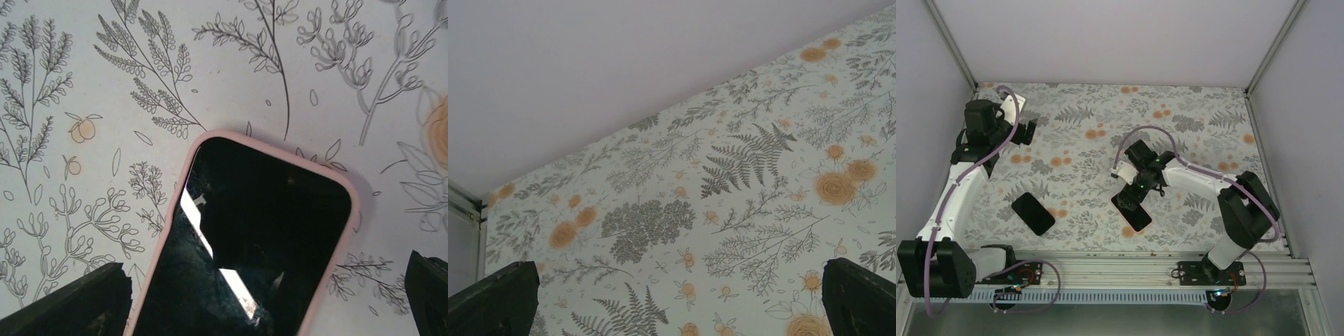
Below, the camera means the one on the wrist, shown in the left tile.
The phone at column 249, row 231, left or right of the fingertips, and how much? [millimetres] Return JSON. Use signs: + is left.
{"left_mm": 10}
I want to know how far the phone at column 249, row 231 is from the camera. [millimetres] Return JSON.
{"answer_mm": 126}
